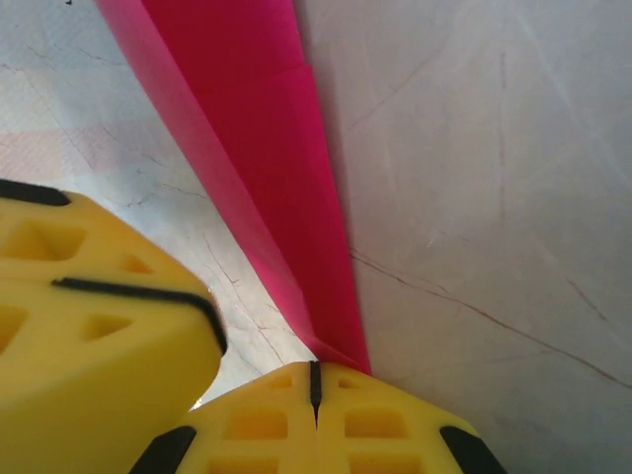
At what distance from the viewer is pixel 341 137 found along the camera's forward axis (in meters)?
0.070

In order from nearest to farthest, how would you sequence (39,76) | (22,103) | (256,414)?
1. (256,414)
2. (39,76)
3. (22,103)

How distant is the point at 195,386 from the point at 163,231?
0.075 m

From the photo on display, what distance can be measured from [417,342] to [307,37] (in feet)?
0.194

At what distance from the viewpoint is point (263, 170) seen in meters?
0.076

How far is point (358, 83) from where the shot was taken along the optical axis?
64 millimetres

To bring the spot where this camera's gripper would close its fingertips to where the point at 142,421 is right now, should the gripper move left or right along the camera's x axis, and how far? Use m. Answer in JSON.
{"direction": "left", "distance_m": 0.026}

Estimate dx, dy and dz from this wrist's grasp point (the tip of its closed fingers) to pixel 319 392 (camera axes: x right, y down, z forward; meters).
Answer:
(0.000, -0.006, -0.019)

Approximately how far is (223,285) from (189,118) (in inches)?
1.90

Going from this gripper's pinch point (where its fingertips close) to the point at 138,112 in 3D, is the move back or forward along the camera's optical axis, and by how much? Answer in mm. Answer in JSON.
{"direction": "forward", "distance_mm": 20}

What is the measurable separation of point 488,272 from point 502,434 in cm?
3.1

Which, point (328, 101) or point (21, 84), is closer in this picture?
point (328, 101)

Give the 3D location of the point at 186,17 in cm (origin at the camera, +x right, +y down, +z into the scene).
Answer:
(-2.4, -4.2, 7.3)

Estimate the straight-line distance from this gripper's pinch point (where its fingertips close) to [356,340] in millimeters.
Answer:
19

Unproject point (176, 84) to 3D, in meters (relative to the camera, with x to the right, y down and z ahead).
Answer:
(-0.029, -0.033, 0.082)

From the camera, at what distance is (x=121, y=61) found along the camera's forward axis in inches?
4.32

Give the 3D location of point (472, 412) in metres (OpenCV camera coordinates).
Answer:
(0.029, 0.032, 0.070)

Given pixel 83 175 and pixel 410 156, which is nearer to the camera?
pixel 410 156

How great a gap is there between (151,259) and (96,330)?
0.60 inches

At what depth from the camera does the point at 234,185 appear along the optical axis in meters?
0.082

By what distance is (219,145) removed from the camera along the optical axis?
7.8 centimetres

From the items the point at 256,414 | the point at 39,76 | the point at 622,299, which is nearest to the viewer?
the point at 622,299

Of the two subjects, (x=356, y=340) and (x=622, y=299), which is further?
(x=356, y=340)

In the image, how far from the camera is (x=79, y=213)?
0.229 feet

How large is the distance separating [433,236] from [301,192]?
26 mm

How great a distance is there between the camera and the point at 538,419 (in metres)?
0.062

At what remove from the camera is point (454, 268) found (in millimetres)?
63
